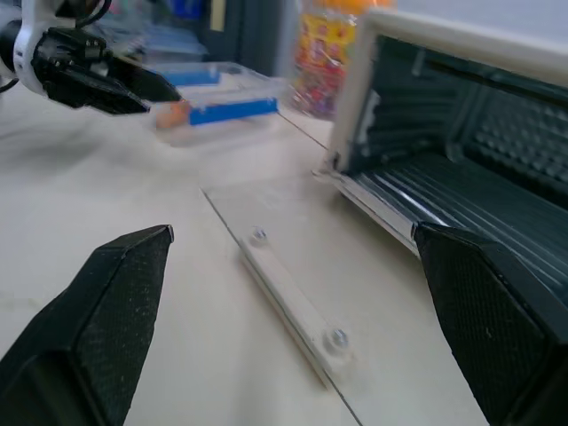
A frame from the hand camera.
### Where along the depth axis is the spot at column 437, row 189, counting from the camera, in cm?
Close to 36.9 centimetres.

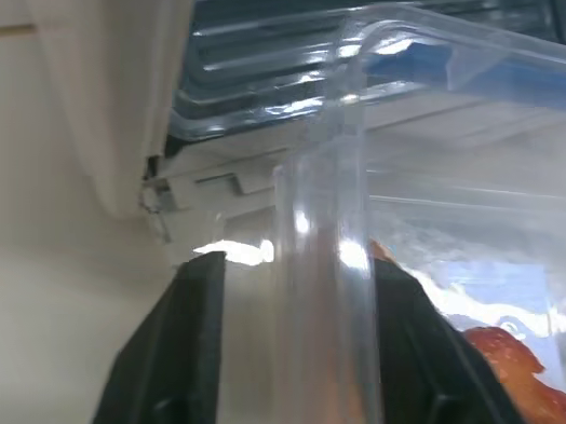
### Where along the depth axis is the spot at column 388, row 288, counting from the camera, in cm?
Close to 7.8 centimetres.

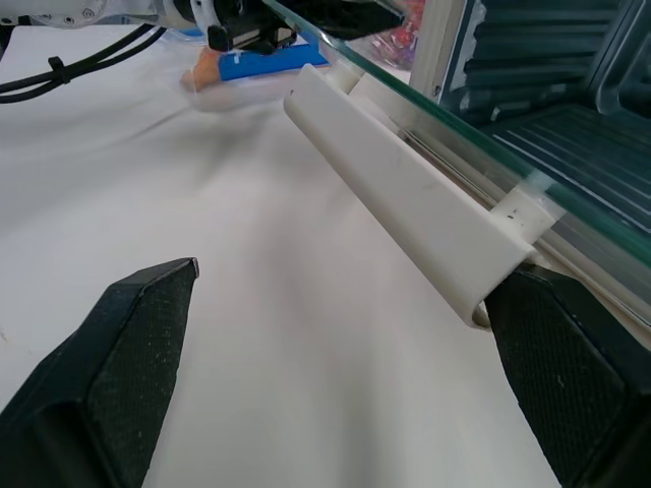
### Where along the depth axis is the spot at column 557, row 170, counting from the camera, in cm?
Close to 26.9 centimetres.

